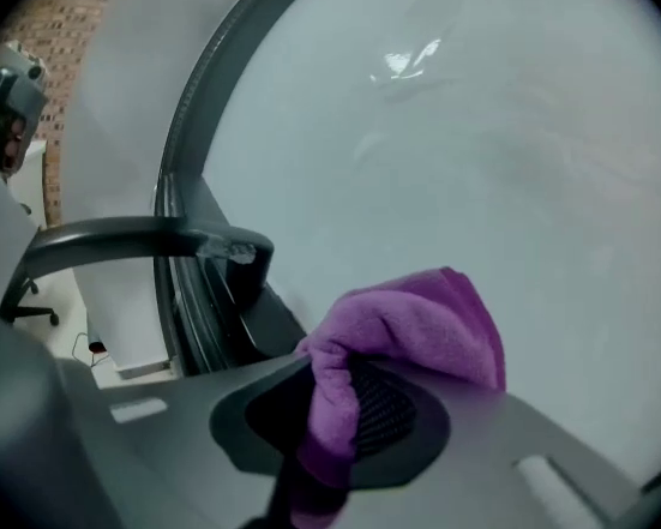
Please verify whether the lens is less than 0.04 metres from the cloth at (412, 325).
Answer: Nope.
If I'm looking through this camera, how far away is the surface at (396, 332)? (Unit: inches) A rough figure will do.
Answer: 3 inches.
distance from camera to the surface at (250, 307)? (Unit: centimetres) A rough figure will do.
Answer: 11 centimetres.
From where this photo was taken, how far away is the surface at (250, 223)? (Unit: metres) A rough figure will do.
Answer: 0.21 metres.
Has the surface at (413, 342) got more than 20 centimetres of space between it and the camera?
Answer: Nope.
